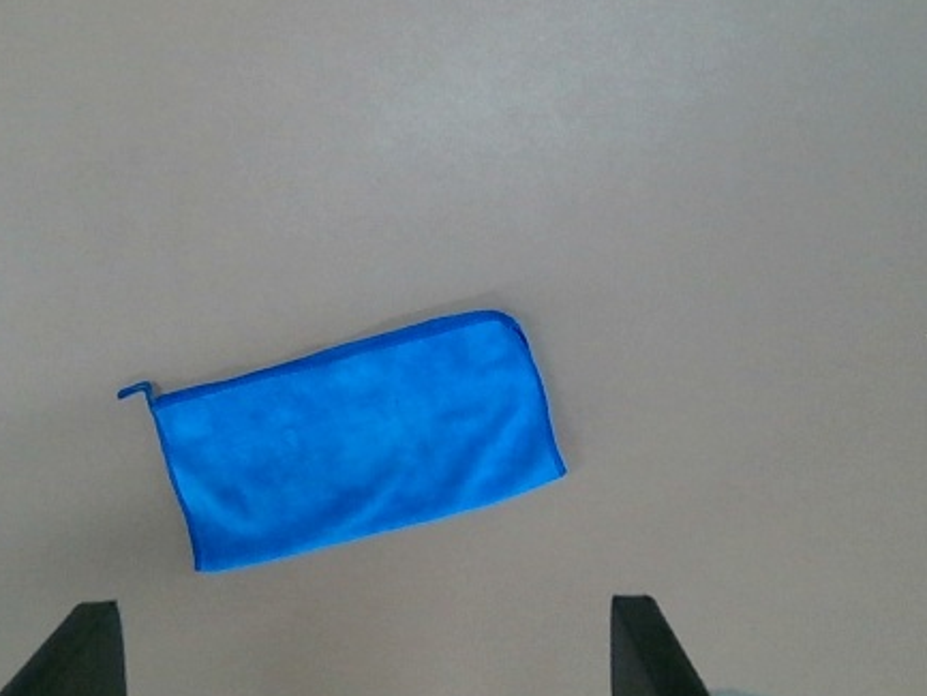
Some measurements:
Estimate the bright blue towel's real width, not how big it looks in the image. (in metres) Somewhere near 0.149 m.
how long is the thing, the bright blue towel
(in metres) Roughly 0.295 m at its longest.
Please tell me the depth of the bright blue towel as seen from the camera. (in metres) The bright blue towel sits about 0.637 m away.
